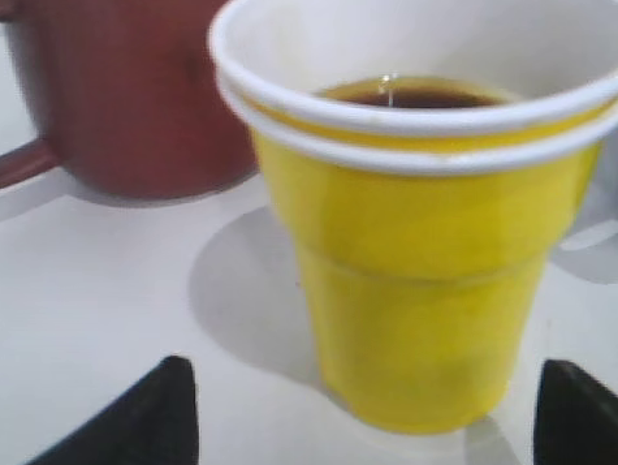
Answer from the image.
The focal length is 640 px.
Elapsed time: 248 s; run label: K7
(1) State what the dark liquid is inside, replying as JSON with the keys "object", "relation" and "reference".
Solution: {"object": "dark liquid", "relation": "in", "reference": "yellow cup"}
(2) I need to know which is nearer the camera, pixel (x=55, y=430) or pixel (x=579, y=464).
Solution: Depth-wise, of pixel (x=55, y=430) and pixel (x=579, y=464), the nearer is pixel (x=579, y=464).
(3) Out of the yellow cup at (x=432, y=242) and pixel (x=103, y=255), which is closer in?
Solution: Looking at the yellow cup at (x=432, y=242) and pixel (x=103, y=255), the camera sits closer to the yellow cup at (x=432, y=242).
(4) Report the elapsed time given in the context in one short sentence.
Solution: The elapsed time is 248 s.
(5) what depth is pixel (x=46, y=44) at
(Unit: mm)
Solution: Measured from the camera, pixel (x=46, y=44) is 187 millimetres away.
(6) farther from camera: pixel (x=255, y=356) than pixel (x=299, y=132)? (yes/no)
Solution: Yes
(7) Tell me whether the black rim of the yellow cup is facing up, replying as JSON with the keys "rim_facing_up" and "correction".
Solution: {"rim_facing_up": true, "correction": "The rim of the yellow cup is white, not black."}
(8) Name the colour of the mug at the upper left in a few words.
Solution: Dark brownish red
